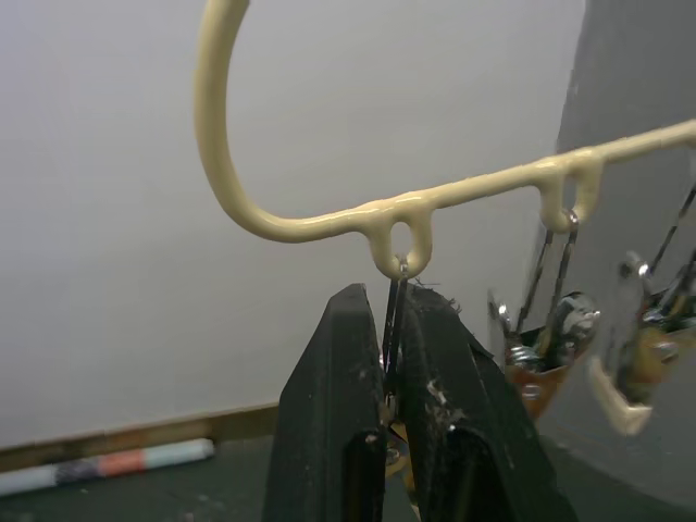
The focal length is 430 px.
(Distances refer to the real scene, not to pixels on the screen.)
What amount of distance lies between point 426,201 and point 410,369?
1.45 inches

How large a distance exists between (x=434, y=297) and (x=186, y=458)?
104.8 centimetres

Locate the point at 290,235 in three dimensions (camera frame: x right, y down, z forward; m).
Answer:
(-0.011, -0.005, 0.086)

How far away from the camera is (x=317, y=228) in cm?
8.7

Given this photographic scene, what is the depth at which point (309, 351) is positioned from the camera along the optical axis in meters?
0.077

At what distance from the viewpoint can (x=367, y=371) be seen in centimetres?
6.9

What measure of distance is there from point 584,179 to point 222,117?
0.085m

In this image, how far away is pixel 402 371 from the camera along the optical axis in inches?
3.15

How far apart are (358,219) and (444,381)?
0.038 m

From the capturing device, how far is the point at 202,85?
0.065 m

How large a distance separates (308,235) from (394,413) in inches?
1.53

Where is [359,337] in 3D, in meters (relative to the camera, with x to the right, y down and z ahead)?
(0.002, 0.014, 0.076)

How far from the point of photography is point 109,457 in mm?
944

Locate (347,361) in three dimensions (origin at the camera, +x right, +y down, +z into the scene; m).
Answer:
(0.000, 0.017, 0.071)

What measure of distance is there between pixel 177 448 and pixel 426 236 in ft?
3.453

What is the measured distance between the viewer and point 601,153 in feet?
0.333

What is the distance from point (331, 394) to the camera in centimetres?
6.4

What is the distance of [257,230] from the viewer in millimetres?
82
